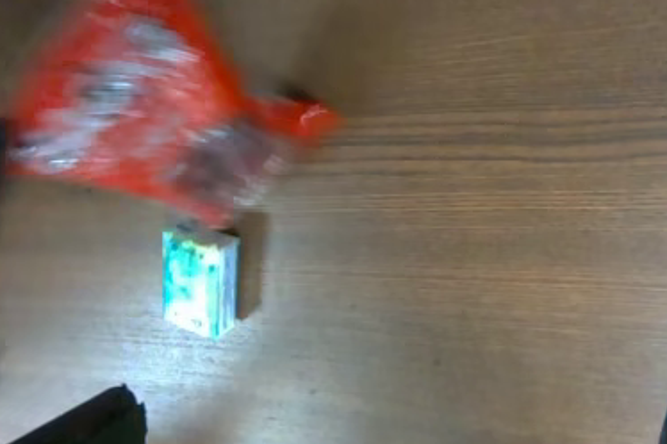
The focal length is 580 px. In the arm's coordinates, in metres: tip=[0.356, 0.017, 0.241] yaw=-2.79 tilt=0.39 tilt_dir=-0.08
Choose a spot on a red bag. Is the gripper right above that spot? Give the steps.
Red bag: pixel (141, 123)
Spot straight below the gripper: (561, 161)
Error right in the picture ≈ -0.181 m
Error up in the picture ≈ 0.025 m
Picture right, in the arm's axes = (cos(yaw), sin(yaw)) = (cos(-2.79), sin(-2.79)) = (-0.939, -0.344)
Picture up, in the arm's axes = (-sin(yaw), cos(yaw)) = (0.344, -0.939)
Move = error right × picture right + error up × picture up = -0.181 × (-0.939, -0.344) + 0.025 × (0.344, -0.939) = (0.179, 0.039) m
Goal = tip + move = (0.356, 0.017) + (0.179, 0.039) = (0.535, 0.056) m
Distance to move = √(0.179² + 0.039²) = 0.183 m
Lined up (within 0.02 m)? 0.183 ≥ 0.02, so no
